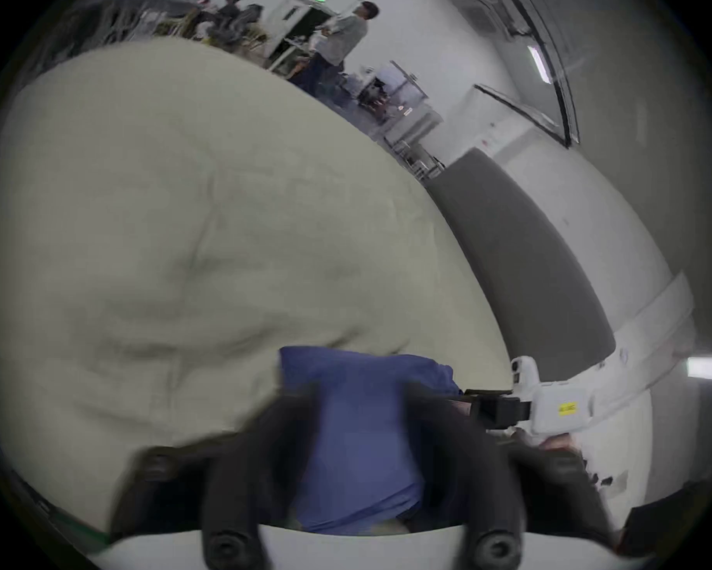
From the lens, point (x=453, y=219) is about 122 cm away.
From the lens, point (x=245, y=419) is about 13 cm away.
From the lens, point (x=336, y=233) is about 34 cm away.
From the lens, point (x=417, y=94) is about 517 cm away.
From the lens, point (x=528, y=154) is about 529 cm away.
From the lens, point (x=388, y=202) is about 61 cm away.
